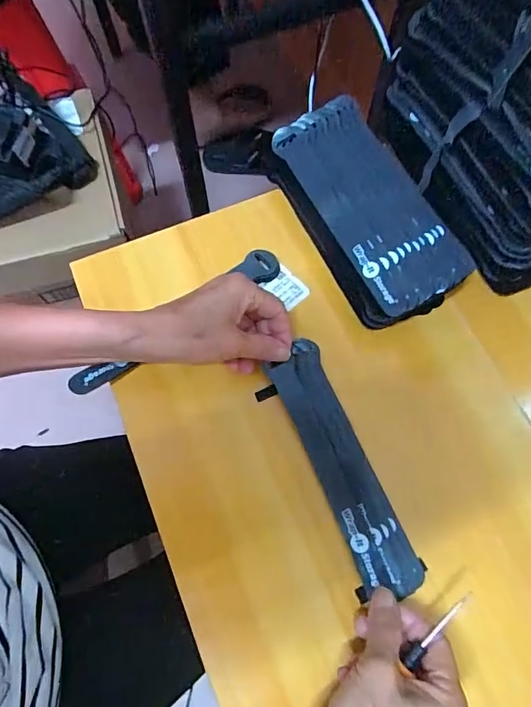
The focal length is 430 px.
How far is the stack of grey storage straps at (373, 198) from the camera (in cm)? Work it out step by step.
Edge pixels: (306, 114), (427, 310)
Actual size ≈ 20.2 cm
Size in the image = √((427 - 306)² + (310 - 114)²) = 230 px
Depth = focal length × actual size / size in the image = 430 × 20.2 / 230 = 37.8 cm
